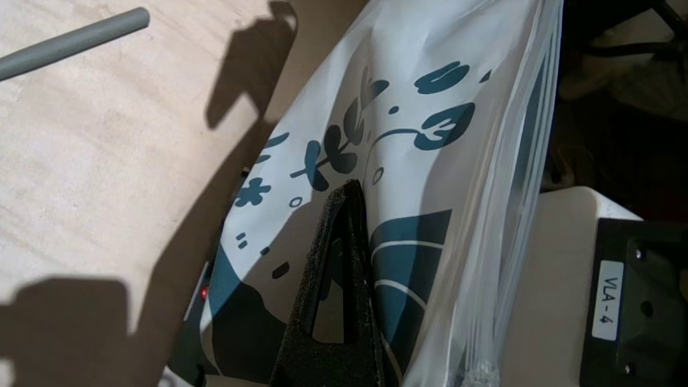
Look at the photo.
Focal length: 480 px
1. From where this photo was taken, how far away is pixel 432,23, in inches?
5.0
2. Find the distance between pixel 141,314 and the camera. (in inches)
10.1
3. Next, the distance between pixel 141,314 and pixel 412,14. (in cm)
21.4
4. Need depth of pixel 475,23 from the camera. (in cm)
11.8
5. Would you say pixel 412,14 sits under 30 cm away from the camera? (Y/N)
Y
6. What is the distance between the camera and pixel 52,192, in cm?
24.5
